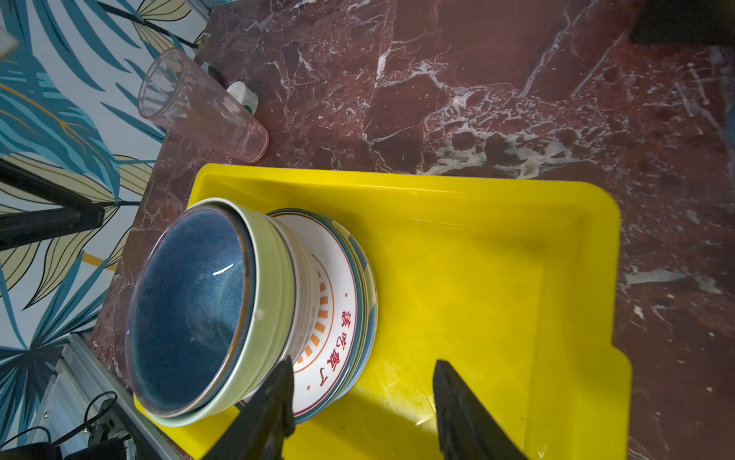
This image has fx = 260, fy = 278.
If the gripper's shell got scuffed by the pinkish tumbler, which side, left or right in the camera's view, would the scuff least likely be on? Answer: right
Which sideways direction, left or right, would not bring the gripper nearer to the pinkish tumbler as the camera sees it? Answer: right
